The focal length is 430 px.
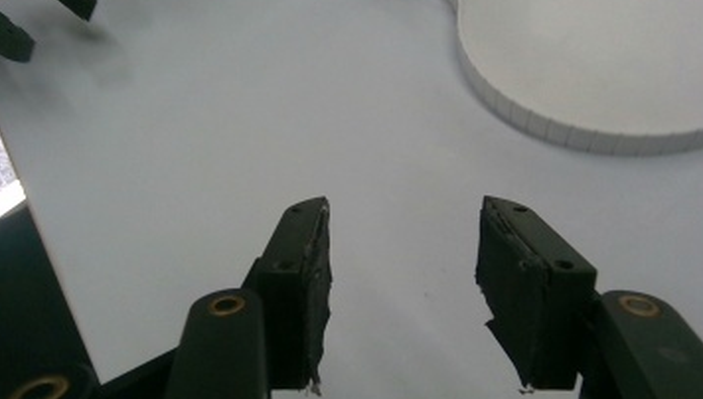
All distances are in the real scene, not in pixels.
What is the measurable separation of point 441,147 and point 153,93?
0.199 m

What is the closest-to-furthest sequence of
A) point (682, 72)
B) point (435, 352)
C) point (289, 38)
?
point (435, 352) < point (682, 72) < point (289, 38)

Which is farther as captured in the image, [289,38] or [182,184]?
[289,38]

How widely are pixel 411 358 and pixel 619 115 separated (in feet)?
0.477

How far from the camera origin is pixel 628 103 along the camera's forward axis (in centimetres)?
19.6

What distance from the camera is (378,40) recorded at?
0.270 meters

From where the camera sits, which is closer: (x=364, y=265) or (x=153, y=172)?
(x=364, y=265)

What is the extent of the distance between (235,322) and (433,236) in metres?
0.146

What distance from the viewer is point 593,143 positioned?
0.645 ft

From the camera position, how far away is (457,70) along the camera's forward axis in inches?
9.60

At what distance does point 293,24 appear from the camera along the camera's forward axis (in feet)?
0.970

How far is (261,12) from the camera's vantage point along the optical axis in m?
0.310

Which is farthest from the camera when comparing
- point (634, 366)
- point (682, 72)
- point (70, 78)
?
point (70, 78)

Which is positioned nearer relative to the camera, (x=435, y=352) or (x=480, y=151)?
(x=435, y=352)

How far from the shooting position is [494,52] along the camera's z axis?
0.750 feet

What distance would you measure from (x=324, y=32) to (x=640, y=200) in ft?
0.684

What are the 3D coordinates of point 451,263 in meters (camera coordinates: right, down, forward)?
(0.045, 0.029, 0.192)

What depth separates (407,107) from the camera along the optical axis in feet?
0.784

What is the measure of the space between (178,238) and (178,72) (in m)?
0.129

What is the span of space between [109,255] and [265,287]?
0.205 m

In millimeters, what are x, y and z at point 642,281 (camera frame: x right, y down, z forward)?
(120, 34, 170)

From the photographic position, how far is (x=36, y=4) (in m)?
0.384

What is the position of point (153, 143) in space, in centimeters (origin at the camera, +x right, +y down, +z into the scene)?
(-12.3, -3.5, 27.3)
